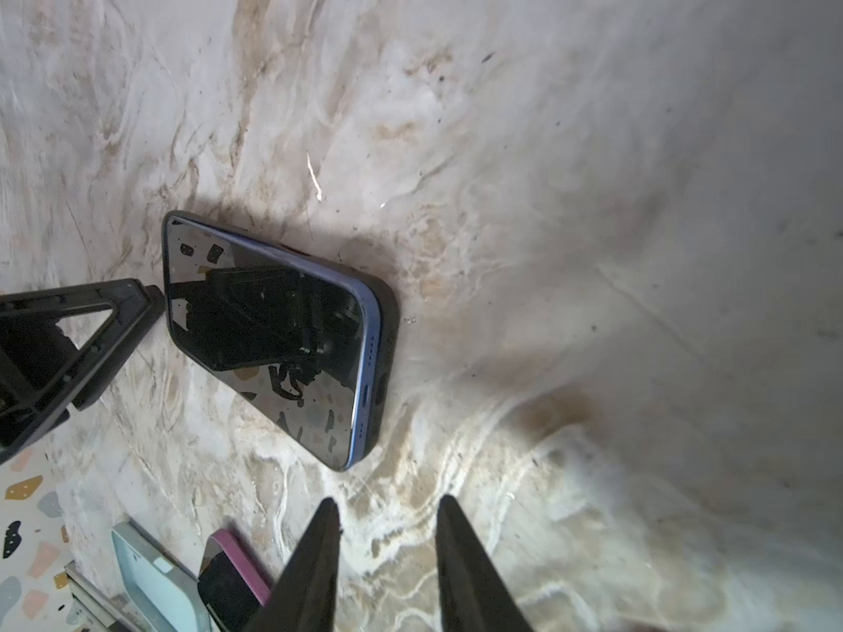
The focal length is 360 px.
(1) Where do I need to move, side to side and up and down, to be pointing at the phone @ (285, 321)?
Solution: 1.6 inches to the left, then 0.8 inches up
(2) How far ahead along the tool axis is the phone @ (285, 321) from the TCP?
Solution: 2.5 inches
